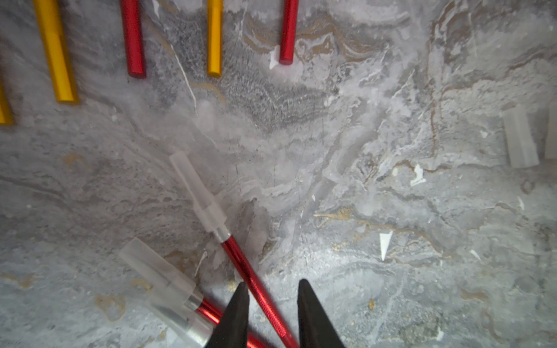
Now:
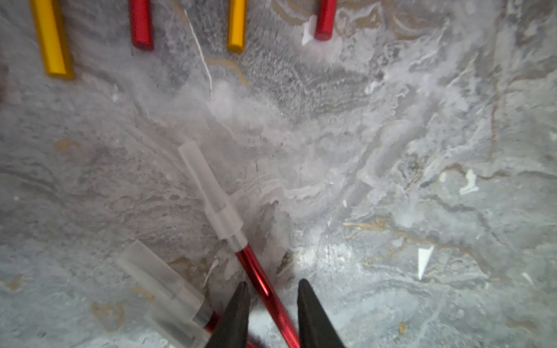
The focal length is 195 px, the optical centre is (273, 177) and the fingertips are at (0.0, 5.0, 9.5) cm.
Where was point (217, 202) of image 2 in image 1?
[204, 201]
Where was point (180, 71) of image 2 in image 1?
[169, 94]
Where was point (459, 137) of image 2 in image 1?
[405, 138]
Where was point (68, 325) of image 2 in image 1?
[75, 317]
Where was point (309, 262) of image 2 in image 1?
[286, 249]
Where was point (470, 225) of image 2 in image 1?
[421, 211]
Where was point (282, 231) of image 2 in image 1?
[261, 224]
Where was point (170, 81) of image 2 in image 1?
[160, 102]
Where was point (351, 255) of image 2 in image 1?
[322, 241]
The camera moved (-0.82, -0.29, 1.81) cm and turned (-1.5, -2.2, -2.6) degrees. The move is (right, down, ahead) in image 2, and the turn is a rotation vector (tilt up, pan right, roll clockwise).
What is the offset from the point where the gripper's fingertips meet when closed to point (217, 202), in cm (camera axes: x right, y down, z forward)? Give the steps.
In image 1: (204, 201)
Lens distortion: small
Corrected for the turn = (204, 201) rotated by (1.5, 2.2, 2.6) degrees = (212, 193)
Parallax in y = 193 - 202 = -9 px, too small to triangulate
Estimated depth ~ 9.2 cm
Right of the camera = (x - centre x) * depth / focal length = (217 - 273) * 9.2 / 195 = -2.6 cm
Down from the camera = (y - centre y) * depth / focal length = (202 - 177) * 9.2 / 195 = 1.2 cm
From the fingertips = (right, down, depth) - fingertips = (-2.6, 1.2, 9.2) - (0.0, 5.0, 9.5) = (-2.6, -3.8, -0.3) cm
Between the fingers? no
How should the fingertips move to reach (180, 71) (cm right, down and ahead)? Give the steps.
In image 1: (169, 94)
Lens distortion: small
Corrected for the turn = (169, 94) rotated by (1.5, 2.2, 2.6) degrees = (181, 85)
Parallax in y = 85 - 71 = 14 px
Pixels from centre = 85 - 177 = -92 px
Depth = (focal length * move down - pixels from centre * move ahead) / parallax = (195 * (-0.29) - (-92) * 1.81) / 14 = (-56.55 - (-166.52)) / 14 = 109.97 / 14 = 7.9 cm
Right of the camera ~ -3.8 cm
Down from the camera ~ -4.0 cm
From the fingertips = (right, down, depth) - fingertips = (-3.8, -4.0, 7.9) - (0.0, 5.0, 9.5) = (-3.8, -9.0, -1.6) cm
Between the fingers? no
